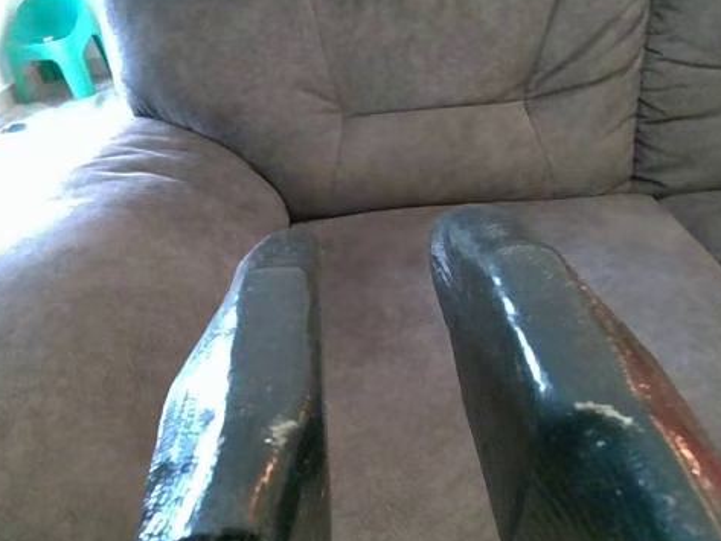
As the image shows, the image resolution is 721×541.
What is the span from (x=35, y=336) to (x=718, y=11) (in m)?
0.81

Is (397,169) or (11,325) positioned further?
(397,169)

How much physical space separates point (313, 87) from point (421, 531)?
52.5cm

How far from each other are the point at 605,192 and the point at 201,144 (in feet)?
1.71

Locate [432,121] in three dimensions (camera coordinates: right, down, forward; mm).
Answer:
(87, -186, 762)

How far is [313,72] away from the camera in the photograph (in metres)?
0.74

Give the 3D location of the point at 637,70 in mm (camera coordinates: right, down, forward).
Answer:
(340, -247, 773)

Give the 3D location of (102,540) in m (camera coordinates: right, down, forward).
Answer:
(-0.163, 0.170, 0.375)

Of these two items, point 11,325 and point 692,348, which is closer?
point 11,325

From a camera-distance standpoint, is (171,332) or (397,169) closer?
(171,332)

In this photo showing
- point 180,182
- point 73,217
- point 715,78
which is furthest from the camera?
point 715,78

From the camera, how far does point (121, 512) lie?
0.39 meters

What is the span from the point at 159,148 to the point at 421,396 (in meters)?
0.45

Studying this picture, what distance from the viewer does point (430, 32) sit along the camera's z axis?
738 mm

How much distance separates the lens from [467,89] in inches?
29.73

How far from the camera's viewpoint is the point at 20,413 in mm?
389

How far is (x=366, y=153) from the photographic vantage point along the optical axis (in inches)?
30.33

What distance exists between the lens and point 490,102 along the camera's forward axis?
763 millimetres

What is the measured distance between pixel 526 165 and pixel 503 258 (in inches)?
29.16

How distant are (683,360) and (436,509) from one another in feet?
0.82

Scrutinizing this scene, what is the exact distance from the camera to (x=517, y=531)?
8.3cm

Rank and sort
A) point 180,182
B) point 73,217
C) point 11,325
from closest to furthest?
point 11,325 → point 73,217 → point 180,182

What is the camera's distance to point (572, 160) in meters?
0.79
